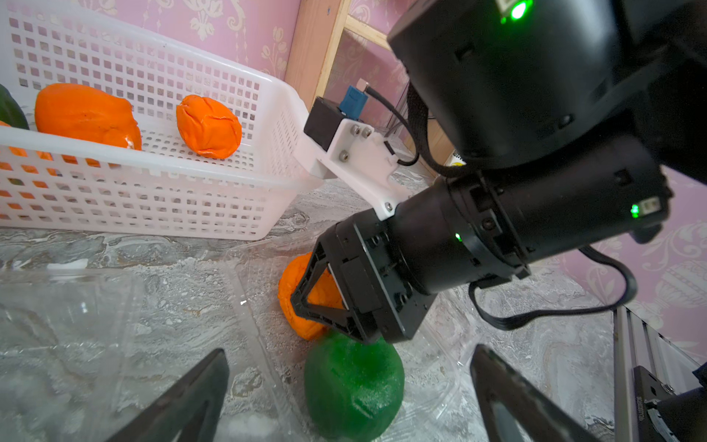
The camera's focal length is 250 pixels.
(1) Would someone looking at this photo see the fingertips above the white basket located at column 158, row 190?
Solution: No.
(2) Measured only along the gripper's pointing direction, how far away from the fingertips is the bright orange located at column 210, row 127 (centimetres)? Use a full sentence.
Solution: The axial distance from the jaws to the bright orange located at column 210, row 127 is 26.2 cm.
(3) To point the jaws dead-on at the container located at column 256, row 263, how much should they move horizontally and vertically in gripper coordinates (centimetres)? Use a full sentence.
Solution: In the gripper's own frame, pointing the fingers straight at the container located at column 256, row 263 calls for a shift of 9.9 cm to the left and 7.0 cm down.
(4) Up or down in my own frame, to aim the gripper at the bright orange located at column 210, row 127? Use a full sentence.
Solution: In the tool frame, the vertical direction toward the bright orange located at column 210, row 127 is up.
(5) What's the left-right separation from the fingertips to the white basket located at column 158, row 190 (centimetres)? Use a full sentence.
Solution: Taken left-right from the claw, the white basket located at column 158, row 190 is located 14.5 cm to the left.
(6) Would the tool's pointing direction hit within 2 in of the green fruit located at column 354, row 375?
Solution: no
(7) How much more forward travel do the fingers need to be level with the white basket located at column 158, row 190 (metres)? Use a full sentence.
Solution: Depth-wise, along the approach, the white basket located at column 158, row 190 lies in front of the fingers by 0.113 m.
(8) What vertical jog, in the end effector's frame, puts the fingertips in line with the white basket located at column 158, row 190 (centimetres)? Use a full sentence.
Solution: The up/down offset of the white basket located at column 158, row 190 from the tool axis, in the gripper frame, is 2.0 cm up.
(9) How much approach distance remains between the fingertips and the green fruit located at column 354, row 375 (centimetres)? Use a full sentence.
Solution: The approach depth from the fingertips to the green fruit located at column 354, row 375 is about 3.3 cm.
